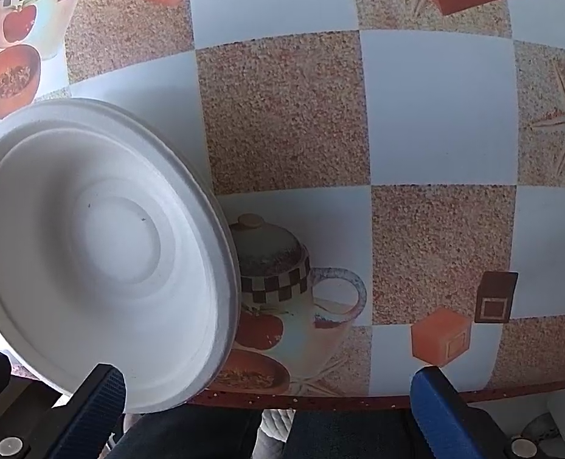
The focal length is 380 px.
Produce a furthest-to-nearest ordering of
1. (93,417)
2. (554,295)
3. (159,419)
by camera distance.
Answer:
(159,419), (554,295), (93,417)

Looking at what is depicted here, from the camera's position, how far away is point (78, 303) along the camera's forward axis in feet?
0.540

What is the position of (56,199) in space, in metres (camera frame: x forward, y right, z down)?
(0.154, -0.106, -0.016)

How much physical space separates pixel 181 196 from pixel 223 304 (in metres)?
0.036

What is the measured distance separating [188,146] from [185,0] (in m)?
0.064

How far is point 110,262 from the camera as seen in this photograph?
0.167 metres

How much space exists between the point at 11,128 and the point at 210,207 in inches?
3.25

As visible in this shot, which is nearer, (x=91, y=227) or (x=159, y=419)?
(x=91, y=227)

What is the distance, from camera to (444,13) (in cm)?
11.9

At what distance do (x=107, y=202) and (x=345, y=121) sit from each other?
110mm

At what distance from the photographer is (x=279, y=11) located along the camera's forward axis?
12.8cm

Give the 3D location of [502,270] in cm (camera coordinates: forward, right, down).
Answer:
(14.8, 10.0, 1.7)

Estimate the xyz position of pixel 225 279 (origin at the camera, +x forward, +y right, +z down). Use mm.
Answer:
(111, -17, 15)

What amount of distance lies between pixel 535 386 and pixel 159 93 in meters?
0.244

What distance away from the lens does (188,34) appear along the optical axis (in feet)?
0.441

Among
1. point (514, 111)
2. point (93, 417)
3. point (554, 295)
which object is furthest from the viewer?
point (554, 295)

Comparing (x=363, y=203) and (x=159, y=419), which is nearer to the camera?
(x=363, y=203)

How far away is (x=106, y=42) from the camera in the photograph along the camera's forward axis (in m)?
0.138

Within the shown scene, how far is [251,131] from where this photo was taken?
0.145m

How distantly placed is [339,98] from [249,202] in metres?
0.056

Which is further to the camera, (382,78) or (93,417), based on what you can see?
(382,78)

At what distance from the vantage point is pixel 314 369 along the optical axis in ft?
0.580

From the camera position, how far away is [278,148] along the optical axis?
14.6 centimetres
